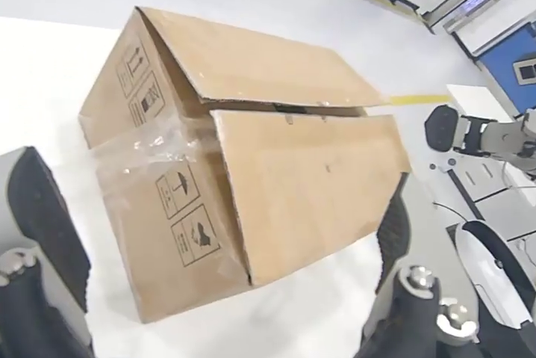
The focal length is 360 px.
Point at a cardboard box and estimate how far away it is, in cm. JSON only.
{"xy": [243, 162], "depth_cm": 24.8}
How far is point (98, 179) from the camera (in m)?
0.367
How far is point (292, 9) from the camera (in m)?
2.650
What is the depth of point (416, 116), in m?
3.090
